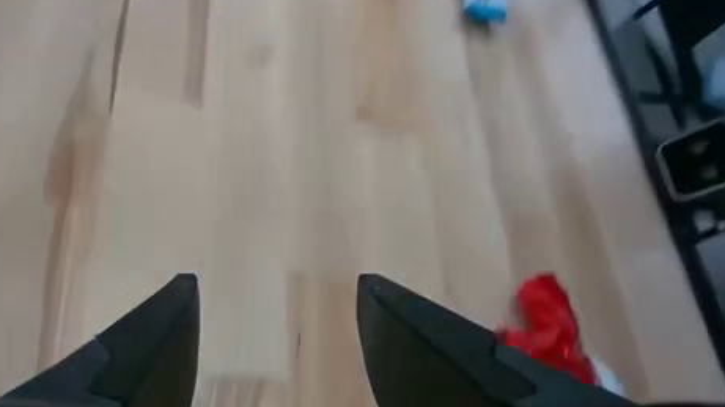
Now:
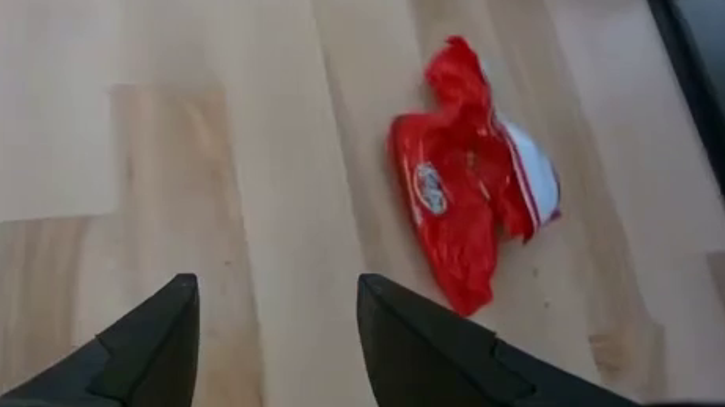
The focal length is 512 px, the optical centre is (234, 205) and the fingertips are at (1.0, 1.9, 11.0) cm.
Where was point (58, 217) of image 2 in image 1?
[242, 377]
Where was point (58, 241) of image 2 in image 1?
[242, 401]
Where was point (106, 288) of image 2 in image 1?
out of view
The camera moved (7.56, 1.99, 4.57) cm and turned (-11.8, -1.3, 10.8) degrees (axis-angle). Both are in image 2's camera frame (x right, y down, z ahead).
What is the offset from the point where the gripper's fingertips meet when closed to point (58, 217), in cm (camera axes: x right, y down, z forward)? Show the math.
Match in image 1: (242, 377)
Lens distortion: small
Corrected for the turn = (242, 377) rotated by (11.8, 1.3, -10.8) degrees = (274, 261)
Parallax in x = 274 - 58 = 216 px
Pixels from centre = 274 - 234 = 40 px
Depth = (focal length * move right - pixels from centre * move ahead) / parallax = (512 * 7.56 - 40 * 4.57) / 216 = (3870.72 - 182.8) / 216 = 3687.92 / 216 = 17.1 cm
Right of the camera = (x - centre x) * depth / focal length = (58 - 234) * 17.1 / 512 = -5.9 cm
Down from the camera = (y - centre y) * depth / focal length = (217 - 205) * 17.1 / 512 = 0.4 cm
From the fingertips = (right, down, depth) - fingertips = (-5.9, 0.4, 17.1) - (1.0, 1.9, 11.0) = (-6.9, -1.5, 6.1) cm
Is that point where the fingertips would close? no
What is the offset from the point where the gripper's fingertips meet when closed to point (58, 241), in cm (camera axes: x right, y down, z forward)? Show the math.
Match in image 1: (242, 401)
Lens distortion: small
Corrected for the turn = (242, 401) rotated by (11.8, 1.3, -10.8) degrees = (278, 283)
Parallax in x = 278 - 58 = 220 px
Pixels from centre = 278 - 234 = 44 px
Depth = (focal length * move right - pixels from centre * move ahead) / parallax = (512 * 7.56 - 44 * 4.57) / 220 = (3870.72 - 201.08) / 220 = 3669.64 / 220 = 16.7 cm
Right of the camera = (x - centre x) * depth / focal length = (58 - 234) * 16.7 / 512 = -5.7 cm
Down from the camera = (y - centre y) * depth / focal length = (241 - 205) * 16.7 / 512 = 1.2 cm
From the fingertips = (right, down, depth) - fingertips = (-5.7, 1.2, 16.7) - (1.0, 1.9, 11.0) = (-6.7, -0.7, 5.7) cm
Is that point where the fingertips would close? no
